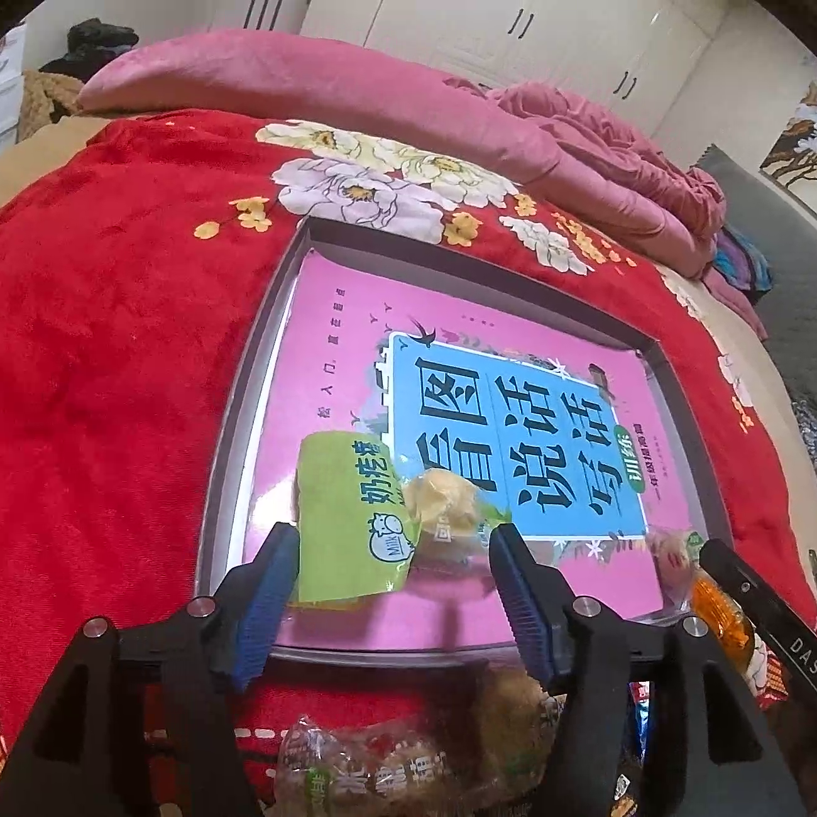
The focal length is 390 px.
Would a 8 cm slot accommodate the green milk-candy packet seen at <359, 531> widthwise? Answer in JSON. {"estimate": true}
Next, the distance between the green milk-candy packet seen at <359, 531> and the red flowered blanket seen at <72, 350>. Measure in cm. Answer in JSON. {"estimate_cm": 16.9}
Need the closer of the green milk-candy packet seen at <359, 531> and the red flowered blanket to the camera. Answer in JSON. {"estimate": "green milk-candy packet"}
